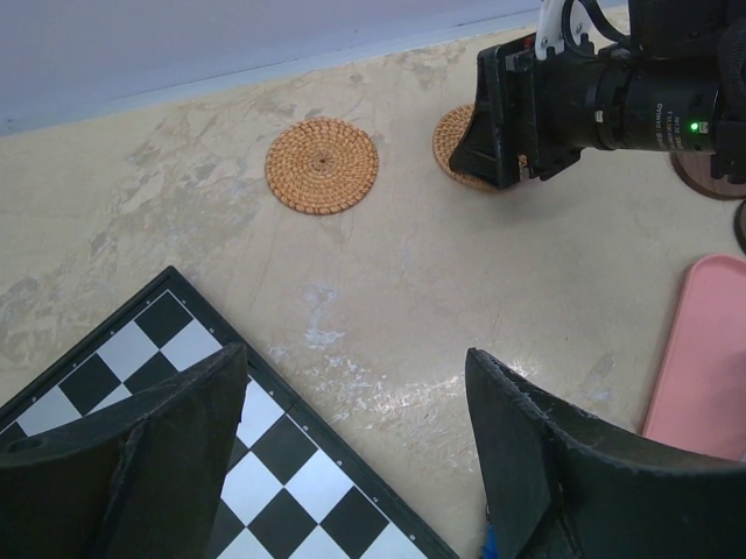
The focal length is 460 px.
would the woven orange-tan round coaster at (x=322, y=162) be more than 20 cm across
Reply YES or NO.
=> NO.
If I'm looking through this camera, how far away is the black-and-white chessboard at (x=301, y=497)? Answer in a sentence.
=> Looking through the camera, the black-and-white chessboard at (x=301, y=497) is about 31.8 cm away.
